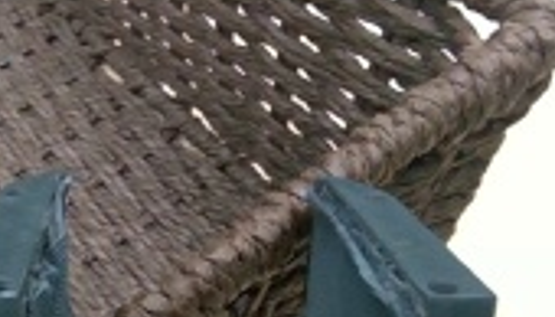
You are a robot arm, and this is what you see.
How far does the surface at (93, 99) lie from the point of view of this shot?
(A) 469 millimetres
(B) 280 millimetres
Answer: B
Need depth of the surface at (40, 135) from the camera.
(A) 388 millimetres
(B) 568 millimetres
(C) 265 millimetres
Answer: C
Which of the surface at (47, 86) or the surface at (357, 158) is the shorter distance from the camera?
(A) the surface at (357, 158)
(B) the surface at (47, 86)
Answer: A
